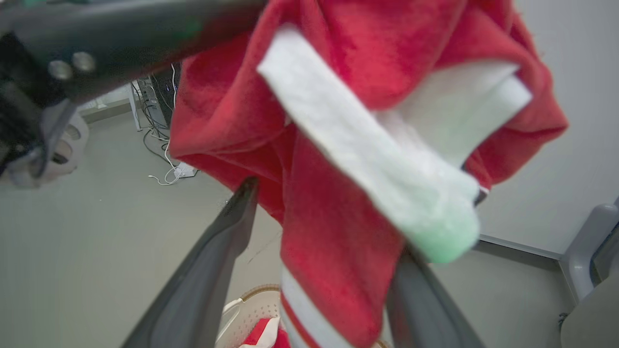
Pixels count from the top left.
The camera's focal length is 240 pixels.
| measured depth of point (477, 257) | 652 millimetres |
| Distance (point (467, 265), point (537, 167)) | 308 millimetres |
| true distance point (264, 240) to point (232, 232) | 725 millimetres |
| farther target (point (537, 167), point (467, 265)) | point (467, 265) |
